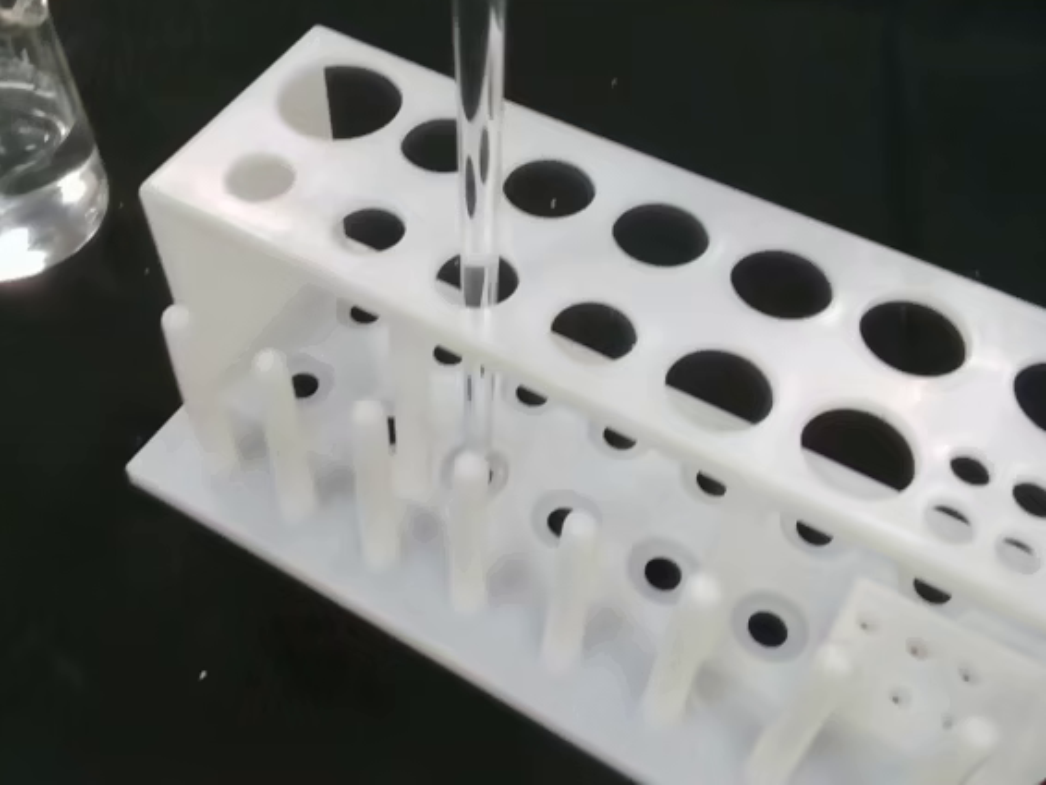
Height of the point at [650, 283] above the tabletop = 89mm.
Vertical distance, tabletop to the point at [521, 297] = 89mm.
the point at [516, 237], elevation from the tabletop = 89mm.
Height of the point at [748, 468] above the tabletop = 90mm.
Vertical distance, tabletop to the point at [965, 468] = 86mm.
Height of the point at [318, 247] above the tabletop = 88mm.
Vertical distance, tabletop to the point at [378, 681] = 0mm.
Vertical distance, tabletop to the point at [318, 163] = 88mm.
